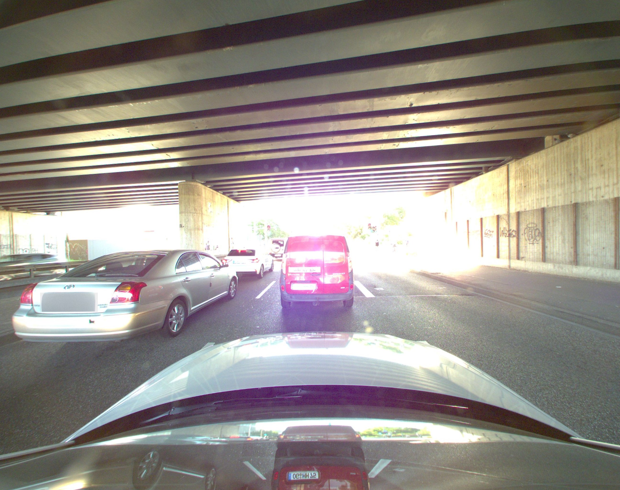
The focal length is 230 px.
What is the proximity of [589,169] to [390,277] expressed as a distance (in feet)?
23.0

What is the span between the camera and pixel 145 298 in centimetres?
330

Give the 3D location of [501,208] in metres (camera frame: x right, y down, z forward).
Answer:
(8.56, -1.61, 10.59)

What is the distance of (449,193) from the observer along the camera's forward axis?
582 inches

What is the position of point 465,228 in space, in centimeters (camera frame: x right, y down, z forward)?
(860, -85, 1323)

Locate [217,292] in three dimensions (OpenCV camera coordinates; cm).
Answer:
(-234, 118, 562)

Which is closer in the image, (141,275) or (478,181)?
(141,275)

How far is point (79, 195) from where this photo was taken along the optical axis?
16.8 meters

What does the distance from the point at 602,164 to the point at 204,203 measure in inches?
634

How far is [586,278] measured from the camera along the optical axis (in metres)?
7.20

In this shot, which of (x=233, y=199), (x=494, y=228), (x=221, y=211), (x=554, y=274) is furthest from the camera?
(x=233, y=199)

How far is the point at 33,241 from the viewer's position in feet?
69.7

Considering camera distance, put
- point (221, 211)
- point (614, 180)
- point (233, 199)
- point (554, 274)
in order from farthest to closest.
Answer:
point (233, 199)
point (221, 211)
point (554, 274)
point (614, 180)

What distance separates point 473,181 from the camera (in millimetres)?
12474

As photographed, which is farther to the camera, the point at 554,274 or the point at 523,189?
the point at 523,189

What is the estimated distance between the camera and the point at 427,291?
23.4 feet

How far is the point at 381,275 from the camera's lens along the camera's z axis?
10701 millimetres

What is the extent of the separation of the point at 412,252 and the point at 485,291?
14836 mm

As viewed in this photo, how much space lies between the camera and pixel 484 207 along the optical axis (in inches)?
462

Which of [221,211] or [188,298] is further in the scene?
[221,211]

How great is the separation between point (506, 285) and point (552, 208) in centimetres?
399

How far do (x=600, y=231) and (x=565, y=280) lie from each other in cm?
170

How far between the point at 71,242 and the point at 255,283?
32.0 metres
